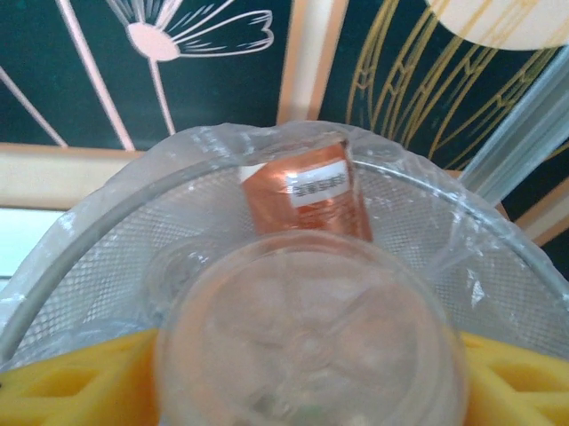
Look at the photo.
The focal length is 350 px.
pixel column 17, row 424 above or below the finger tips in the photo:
below
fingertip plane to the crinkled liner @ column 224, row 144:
11.3 cm
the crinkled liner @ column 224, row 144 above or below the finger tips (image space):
above
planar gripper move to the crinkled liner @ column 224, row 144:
3.4 cm left, 2.4 cm up
